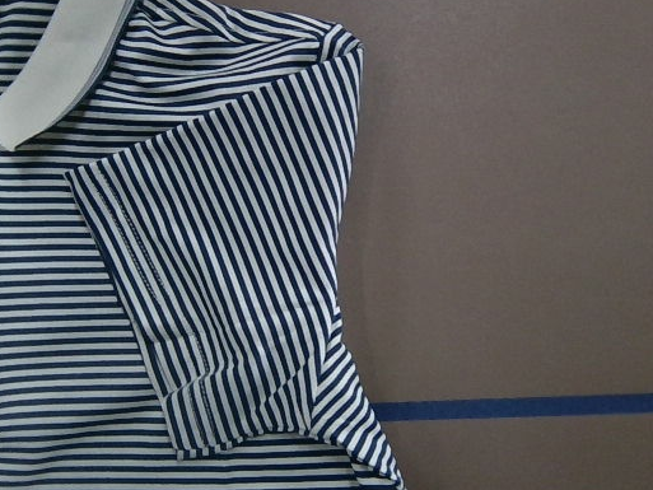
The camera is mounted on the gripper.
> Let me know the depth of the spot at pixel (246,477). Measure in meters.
around 0.293 metres
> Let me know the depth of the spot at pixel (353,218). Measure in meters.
around 0.314 metres
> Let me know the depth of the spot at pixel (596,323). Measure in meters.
around 0.307 metres
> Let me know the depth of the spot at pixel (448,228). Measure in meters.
around 0.311 metres
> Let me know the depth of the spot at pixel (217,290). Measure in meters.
around 0.295 metres
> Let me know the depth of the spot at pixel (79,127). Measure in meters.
around 0.310 metres
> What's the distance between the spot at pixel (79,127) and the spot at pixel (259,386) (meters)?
around 0.167 metres
